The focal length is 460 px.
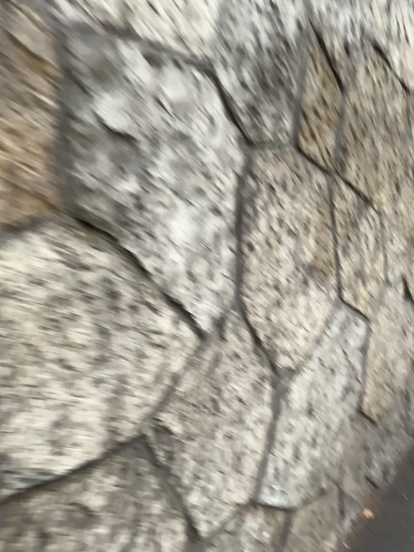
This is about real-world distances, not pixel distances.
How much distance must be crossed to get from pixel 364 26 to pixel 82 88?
1.04m

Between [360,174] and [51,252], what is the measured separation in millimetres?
1076

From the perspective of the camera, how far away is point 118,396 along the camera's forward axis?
77 cm

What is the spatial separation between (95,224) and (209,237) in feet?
0.90

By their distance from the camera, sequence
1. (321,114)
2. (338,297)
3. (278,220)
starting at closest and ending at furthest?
(278,220) → (321,114) → (338,297)

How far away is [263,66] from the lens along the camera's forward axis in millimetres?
985

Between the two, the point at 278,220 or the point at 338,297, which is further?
the point at 338,297

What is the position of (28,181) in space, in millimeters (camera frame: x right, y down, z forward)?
(-233, -116, 600)

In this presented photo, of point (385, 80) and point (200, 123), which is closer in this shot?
point (200, 123)

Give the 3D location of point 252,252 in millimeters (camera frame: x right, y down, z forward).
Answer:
(104, -40, 1030)

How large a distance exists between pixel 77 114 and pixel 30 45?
102 mm

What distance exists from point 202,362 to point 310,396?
0.53 metres

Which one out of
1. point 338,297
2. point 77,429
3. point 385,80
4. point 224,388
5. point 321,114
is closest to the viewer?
point 77,429

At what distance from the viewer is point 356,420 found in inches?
63.3

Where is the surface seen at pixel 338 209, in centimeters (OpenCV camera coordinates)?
(38, -18, 133)

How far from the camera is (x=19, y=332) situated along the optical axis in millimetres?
623

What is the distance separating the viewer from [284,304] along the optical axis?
115 centimetres

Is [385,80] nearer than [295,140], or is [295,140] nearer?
[295,140]

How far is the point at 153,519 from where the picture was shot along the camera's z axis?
2.90ft

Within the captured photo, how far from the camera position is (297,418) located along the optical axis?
1.30 m

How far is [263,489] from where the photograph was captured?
120cm

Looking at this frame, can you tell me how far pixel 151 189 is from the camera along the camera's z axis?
77 cm

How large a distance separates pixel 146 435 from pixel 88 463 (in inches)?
4.8
